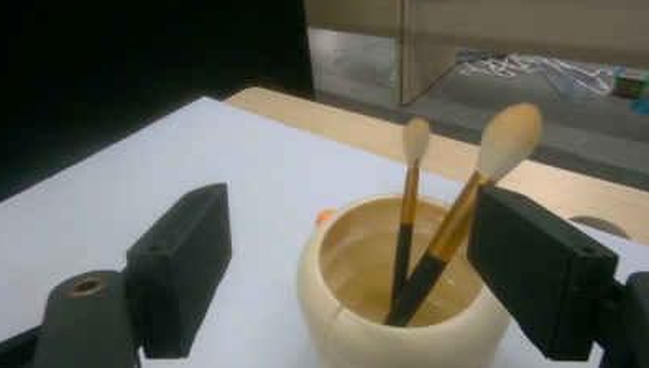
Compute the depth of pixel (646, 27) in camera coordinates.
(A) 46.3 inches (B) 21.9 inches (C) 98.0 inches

A

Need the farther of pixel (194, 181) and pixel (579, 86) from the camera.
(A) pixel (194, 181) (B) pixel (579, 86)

B

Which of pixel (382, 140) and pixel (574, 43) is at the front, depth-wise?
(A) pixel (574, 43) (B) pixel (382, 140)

B

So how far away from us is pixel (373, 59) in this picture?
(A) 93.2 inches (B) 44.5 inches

A

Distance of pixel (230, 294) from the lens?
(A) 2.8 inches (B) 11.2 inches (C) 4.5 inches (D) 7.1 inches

B

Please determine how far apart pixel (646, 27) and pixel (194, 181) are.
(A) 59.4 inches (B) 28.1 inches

A

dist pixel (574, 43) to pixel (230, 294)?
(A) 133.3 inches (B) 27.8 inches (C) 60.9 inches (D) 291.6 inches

C

